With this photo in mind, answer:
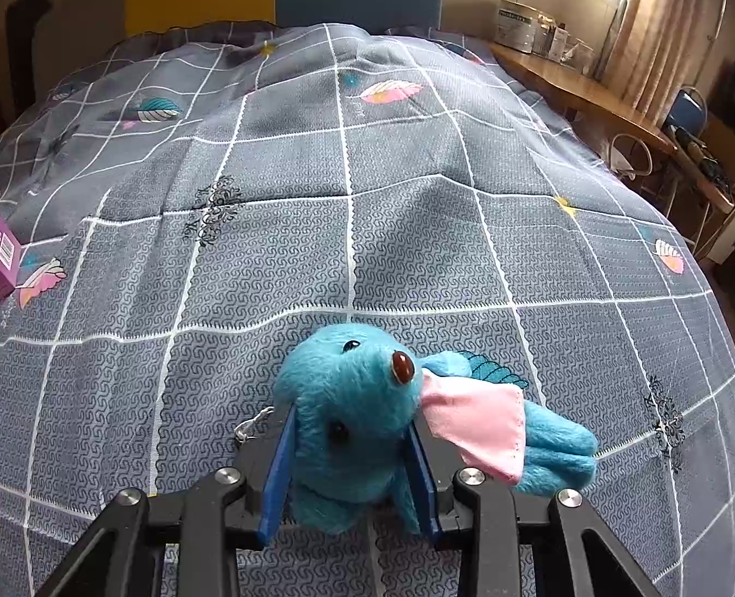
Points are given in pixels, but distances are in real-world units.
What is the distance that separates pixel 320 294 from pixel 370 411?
0.334 feet

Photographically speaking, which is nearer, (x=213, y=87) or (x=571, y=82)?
(x=213, y=87)

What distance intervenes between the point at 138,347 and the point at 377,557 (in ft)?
0.554

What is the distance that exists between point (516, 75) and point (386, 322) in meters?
0.790

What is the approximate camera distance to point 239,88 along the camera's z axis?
1.236 feet

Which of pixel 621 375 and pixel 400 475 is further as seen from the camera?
pixel 621 375

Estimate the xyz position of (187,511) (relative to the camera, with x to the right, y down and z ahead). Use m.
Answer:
(-0.040, 0.047, 0.056)

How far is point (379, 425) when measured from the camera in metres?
0.101

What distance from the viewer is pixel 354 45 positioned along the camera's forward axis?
1.154ft

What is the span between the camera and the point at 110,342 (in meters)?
0.157

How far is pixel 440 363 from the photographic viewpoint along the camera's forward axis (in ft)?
0.479

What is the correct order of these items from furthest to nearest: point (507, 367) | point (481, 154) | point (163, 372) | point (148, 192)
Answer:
point (481, 154), point (148, 192), point (507, 367), point (163, 372)

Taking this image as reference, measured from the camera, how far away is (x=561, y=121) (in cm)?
53.3

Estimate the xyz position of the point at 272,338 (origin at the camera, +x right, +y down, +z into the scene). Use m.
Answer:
(-0.051, 0.021, 0.173)

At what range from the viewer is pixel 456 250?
22.2 cm

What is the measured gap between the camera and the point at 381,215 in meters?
0.230

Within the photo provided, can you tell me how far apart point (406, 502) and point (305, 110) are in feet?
1.116

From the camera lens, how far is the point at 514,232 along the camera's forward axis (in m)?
0.242

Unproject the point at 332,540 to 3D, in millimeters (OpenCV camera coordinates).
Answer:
(-14, 105, 118)

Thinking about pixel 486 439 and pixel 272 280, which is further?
pixel 272 280

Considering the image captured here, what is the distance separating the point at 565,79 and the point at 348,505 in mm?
994

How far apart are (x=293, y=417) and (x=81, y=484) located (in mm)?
138

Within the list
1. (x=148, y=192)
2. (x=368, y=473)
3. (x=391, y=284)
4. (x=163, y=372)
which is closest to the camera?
(x=368, y=473)
